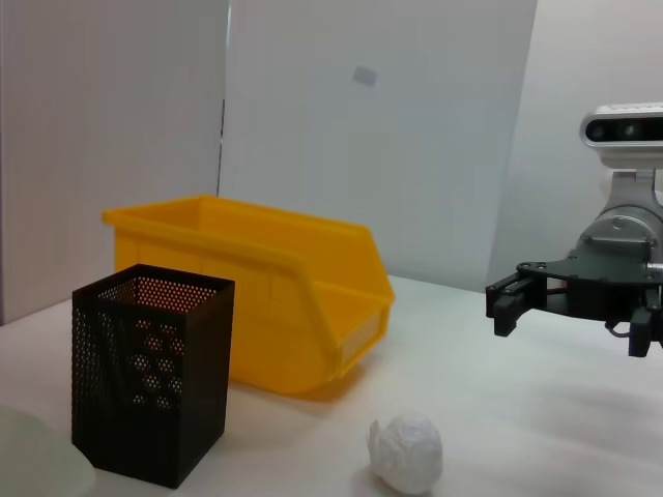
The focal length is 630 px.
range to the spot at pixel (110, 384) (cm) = 37
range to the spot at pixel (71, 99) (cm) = 61
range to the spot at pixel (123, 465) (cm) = 38
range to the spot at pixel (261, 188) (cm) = 92
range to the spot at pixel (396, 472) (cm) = 39
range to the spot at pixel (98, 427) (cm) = 38
